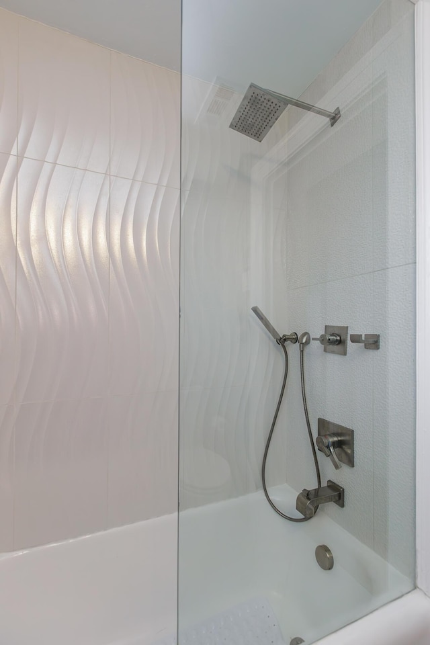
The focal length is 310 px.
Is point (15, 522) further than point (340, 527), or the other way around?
point (15, 522)

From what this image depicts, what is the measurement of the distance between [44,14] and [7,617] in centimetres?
205

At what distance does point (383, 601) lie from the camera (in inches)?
30.8

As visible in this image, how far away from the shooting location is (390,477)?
857 millimetres

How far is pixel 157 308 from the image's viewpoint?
4.31 ft

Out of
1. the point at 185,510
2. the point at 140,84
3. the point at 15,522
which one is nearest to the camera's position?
the point at 185,510

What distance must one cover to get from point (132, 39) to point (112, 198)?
611 mm

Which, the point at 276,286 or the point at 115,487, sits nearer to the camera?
the point at 276,286

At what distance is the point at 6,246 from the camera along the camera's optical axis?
1.09 m

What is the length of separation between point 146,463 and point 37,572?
48 centimetres

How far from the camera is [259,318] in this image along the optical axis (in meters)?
0.89

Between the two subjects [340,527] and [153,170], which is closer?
[340,527]

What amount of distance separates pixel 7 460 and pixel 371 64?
170 cm

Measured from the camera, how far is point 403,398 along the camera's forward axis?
85 cm

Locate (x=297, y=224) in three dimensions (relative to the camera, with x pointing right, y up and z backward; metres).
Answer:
(0.25, 0.29, -0.94)

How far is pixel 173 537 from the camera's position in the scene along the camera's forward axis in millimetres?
1283

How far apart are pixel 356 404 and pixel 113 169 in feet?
3.99

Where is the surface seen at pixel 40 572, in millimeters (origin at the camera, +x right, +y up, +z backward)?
(-606, -867, -1093)

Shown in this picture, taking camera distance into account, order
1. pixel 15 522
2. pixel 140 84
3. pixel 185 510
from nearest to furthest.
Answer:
1. pixel 185 510
2. pixel 15 522
3. pixel 140 84

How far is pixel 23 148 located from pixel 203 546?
1.39 meters

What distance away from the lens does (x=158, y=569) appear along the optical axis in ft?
3.99

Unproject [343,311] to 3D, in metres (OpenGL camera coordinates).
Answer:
(0.38, 0.03, -0.93)

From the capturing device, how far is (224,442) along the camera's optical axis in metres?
0.85
